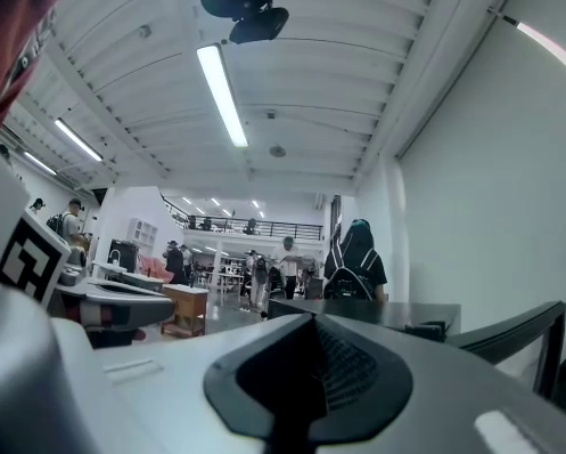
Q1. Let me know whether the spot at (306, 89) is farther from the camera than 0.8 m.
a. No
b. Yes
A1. b

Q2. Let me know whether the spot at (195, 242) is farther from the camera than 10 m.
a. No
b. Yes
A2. a

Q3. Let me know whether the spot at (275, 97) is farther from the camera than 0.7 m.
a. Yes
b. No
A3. a

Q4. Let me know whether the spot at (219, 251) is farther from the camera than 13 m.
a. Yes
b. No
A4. b

